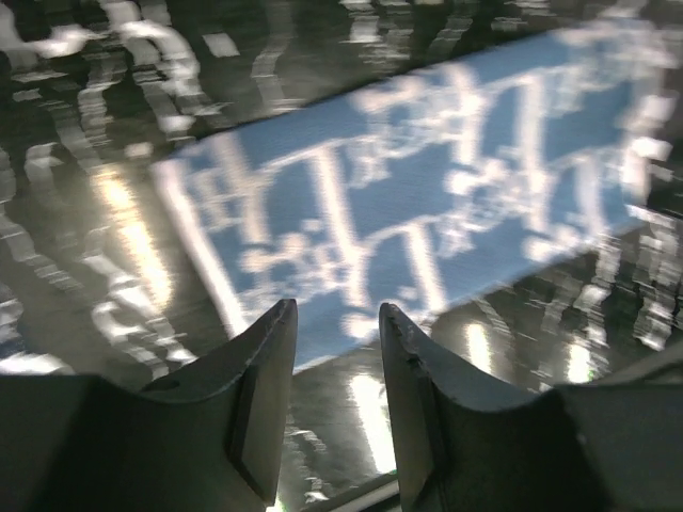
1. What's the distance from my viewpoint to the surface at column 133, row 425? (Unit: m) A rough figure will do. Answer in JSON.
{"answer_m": 0.04}
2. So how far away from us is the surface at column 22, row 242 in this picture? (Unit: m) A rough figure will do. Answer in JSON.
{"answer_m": 0.18}
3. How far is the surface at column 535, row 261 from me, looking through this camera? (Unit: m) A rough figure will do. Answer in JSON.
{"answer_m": 0.24}
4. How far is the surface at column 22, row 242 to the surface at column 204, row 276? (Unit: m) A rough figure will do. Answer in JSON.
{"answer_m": 0.08}
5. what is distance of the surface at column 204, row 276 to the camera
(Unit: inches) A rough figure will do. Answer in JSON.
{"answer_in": 8}
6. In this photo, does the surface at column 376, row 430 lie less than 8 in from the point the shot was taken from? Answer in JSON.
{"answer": false}
